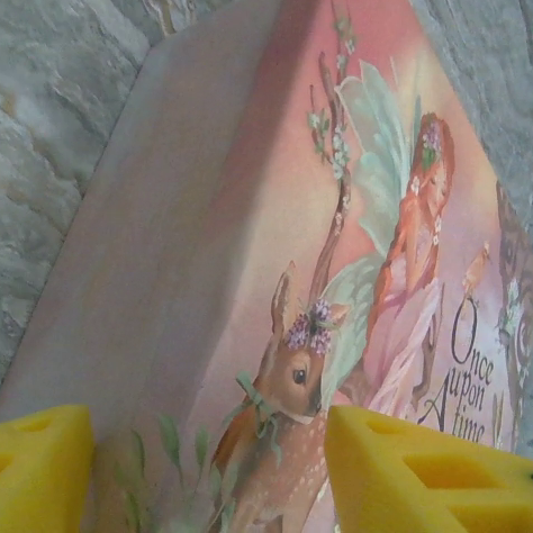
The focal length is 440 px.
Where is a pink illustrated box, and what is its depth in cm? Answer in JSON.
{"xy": [298, 241], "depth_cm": 9.7}
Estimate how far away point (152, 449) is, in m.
0.083
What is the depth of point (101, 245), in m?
0.129
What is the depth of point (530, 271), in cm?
23.2
